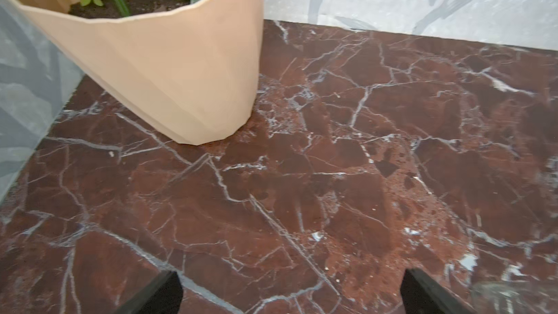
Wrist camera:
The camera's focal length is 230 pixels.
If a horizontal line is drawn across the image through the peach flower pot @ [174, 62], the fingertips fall below it.
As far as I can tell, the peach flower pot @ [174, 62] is 17 centimetres from the camera.
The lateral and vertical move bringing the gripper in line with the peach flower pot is 9 centimetres to the left and 7 centimetres up.
